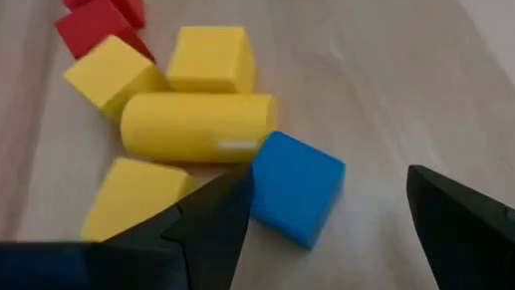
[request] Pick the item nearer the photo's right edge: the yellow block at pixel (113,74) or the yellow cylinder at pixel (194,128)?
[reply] The yellow cylinder
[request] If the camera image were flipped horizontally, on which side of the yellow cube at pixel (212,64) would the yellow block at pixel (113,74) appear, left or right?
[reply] Right
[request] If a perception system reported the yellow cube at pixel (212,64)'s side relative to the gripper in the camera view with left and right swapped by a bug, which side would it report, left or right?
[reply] Right
